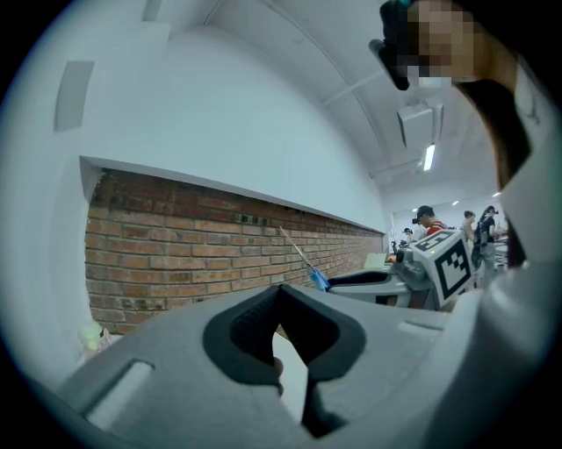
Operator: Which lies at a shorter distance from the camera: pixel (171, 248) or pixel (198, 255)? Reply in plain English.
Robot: Closer: pixel (171, 248)
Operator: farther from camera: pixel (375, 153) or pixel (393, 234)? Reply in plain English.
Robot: The farther one is pixel (393, 234).
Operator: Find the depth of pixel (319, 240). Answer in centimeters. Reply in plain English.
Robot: About 116.5 centimeters from the camera.
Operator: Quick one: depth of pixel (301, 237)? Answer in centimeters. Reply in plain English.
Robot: Looks like 100.9 centimeters.
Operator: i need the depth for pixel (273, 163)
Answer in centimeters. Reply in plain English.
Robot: About 71.1 centimeters.
